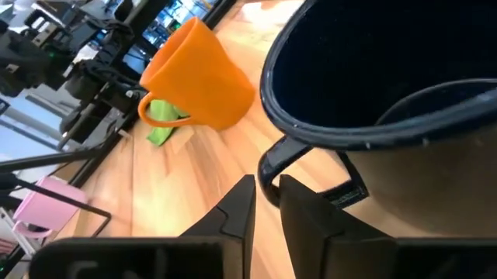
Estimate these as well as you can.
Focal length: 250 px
To put the orange mug seen at column 197, row 74 where the black mug seen at column 404, row 85 is, should it go right or left in the photo?
A. right B. left

A

is the orange mug seen at column 197, row 74 farther from the camera than the black mug seen at column 404, row 85 or closer? pick one please
A. closer B. farther

B

Estimate the width of the orange mug seen at column 197, row 74: is it above 20 cm?
A. Yes B. No

B

